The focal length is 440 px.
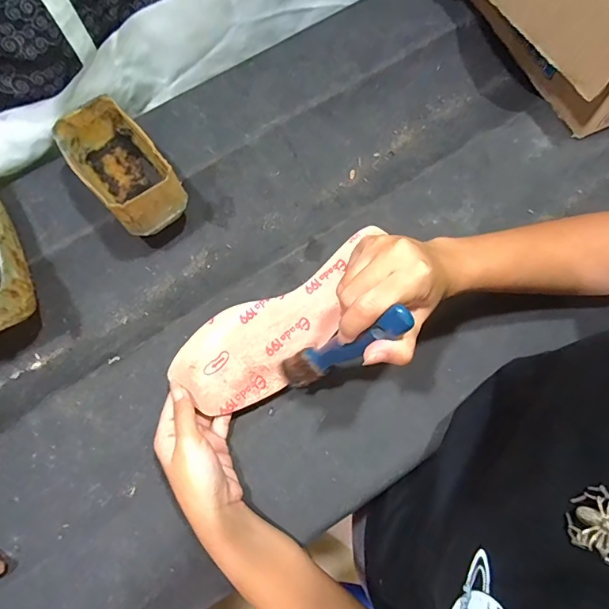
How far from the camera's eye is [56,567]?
1.220ft

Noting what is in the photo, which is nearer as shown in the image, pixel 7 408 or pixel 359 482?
pixel 359 482

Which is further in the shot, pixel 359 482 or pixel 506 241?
pixel 359 482

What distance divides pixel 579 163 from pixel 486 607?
0.436 metres

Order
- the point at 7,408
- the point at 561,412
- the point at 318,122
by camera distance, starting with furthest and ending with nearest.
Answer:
the point at 318,122
the point at 7,408
the point at 561,412

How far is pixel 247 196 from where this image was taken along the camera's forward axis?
496 millimetres

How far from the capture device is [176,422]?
36.2 cm

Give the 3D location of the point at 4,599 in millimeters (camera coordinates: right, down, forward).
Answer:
(-249, 245, 366)

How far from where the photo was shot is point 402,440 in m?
0.389

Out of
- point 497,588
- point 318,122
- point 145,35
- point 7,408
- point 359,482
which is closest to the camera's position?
point 497,588

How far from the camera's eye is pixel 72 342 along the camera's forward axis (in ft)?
1.539

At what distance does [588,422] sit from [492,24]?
0.475 meters

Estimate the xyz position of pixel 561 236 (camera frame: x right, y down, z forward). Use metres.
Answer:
(0.201, -0.053, 0.345)

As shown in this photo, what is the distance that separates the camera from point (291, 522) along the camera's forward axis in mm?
372

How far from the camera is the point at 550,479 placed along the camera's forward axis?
226 mm

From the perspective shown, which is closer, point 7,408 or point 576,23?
point 576,23

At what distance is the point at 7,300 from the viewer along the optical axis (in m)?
0.383

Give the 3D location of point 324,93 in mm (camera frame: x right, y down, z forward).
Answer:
(23, -239, 500)

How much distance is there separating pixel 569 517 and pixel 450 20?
1.768 ft

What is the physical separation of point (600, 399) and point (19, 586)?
45.6 centimetres

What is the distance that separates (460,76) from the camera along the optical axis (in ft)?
1.741

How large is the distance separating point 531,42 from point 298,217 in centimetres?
28.7

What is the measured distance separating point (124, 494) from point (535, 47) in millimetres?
575
